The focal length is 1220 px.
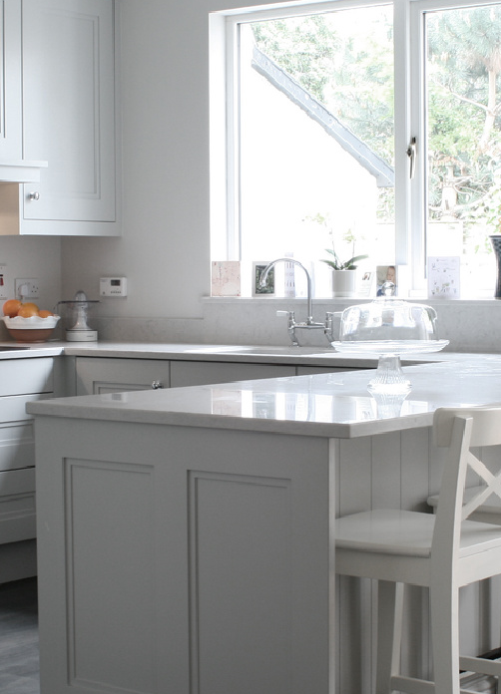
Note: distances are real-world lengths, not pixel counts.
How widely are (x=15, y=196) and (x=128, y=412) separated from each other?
8.37ft

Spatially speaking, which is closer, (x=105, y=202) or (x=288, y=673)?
(x=288, y=673)

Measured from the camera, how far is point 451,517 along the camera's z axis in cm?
220

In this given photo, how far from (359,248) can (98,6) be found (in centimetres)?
152

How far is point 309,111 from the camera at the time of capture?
193 inches

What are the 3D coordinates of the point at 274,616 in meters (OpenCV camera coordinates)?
(0.05, 0.51, 2.30)

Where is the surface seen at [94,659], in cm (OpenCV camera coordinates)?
(-33, 65, 254)

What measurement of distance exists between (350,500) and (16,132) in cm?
272

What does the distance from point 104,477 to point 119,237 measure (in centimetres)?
287

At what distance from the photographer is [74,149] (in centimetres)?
501

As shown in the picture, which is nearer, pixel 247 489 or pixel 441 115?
pixel 247 489

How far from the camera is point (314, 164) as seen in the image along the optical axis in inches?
193

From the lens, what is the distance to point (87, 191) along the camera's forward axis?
5081mm

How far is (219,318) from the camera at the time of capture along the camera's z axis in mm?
4988

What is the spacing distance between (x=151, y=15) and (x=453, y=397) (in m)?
3.01

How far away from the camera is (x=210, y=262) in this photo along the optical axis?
5.02 m

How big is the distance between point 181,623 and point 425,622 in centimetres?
64

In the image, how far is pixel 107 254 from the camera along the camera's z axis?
5341 mm

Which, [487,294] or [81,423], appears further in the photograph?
[487,294]

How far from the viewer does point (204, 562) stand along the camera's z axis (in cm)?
238

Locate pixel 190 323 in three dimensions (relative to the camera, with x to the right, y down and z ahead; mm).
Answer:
(-250, -97, 5065)
